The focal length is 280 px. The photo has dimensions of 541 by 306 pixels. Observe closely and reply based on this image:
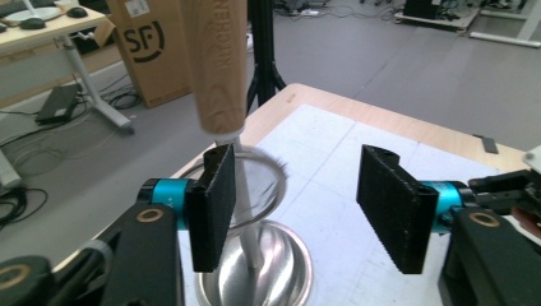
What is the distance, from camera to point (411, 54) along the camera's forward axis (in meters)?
2.226

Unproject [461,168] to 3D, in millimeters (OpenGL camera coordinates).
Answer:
(324, -27, -468)

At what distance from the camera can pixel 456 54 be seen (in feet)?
7.250

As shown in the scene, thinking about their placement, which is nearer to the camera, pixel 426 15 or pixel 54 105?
pixel 54 105

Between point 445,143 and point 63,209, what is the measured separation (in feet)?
4.784

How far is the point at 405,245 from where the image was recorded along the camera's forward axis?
7.6 cm

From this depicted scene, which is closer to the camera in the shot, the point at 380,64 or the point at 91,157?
the point at 91,157

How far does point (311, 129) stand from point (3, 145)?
186.5 cm

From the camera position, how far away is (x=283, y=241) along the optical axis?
37.3 cm

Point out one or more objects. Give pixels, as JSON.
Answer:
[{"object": "wooden handle", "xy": [217, 63]}]

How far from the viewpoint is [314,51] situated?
2.323 m

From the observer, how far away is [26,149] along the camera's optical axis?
1.515 meters

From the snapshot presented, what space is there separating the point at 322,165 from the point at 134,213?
0.435m

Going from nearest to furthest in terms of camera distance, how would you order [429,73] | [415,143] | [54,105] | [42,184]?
[415,143]
[42,184]
[54,105]
[429,73]

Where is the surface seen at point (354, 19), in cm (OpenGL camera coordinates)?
(86.8, 139.2, -287.1)

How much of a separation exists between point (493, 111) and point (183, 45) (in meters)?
1.899

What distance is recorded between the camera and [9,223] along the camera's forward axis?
117.3cm

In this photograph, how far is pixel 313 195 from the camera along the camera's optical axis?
43.8 cm
